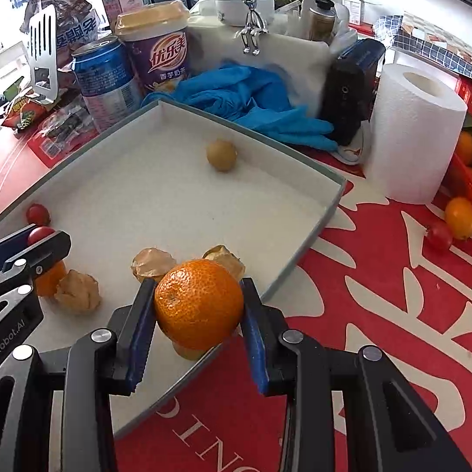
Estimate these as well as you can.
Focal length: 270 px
- Does the paper roll sit sideways between the mandarin orange at (x=198, y=303) and the image's right edge?
a. no
b. yes
- b
- Which of the paper roll or the mandarin orange at (x=198, y=303) could the wrist camera touch with a longer straight move?
a. the mandarin orange
b. the paper roll
- b
- If the mandarin orange at (x=198, y=303) had been mistakenly moved to exactly where the paper roll is, which way would it need to go back in the image, left or right?
a. left
b. right
- a
